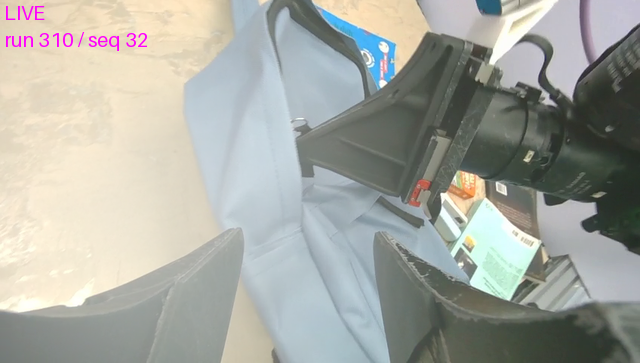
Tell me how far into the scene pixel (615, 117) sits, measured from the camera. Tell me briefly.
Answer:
7 in, roughly.
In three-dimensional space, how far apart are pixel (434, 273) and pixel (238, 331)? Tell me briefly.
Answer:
It comes to 13 in.
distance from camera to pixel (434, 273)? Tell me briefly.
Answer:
I'd say 4 in.
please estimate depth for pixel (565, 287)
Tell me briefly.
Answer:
About 27 in from the camera.
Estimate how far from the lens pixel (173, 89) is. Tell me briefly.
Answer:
Depth: 17 in.
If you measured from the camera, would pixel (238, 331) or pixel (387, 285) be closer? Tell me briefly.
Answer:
Pixel (387, 285), by the look of it.
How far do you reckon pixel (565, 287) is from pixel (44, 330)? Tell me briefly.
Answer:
Best guess: 34 in.
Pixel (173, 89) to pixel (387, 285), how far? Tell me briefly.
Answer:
My estimate is 16 in.
